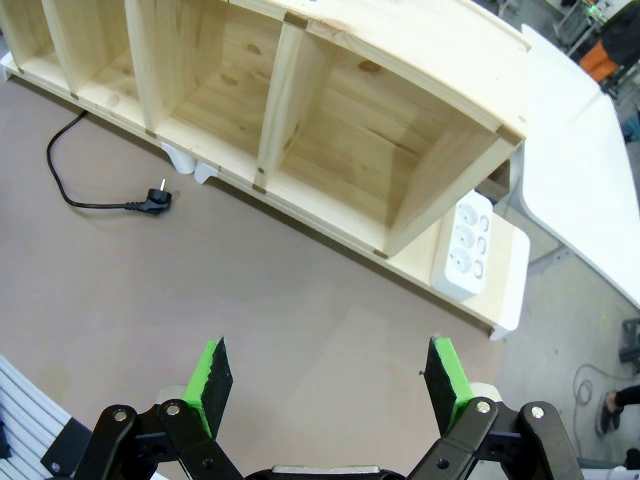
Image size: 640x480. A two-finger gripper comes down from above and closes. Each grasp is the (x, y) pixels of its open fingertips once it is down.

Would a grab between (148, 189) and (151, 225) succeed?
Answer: Yes

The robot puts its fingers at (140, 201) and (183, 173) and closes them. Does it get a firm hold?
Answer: No

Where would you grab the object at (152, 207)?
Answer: [[137, 197], [142, 226]]

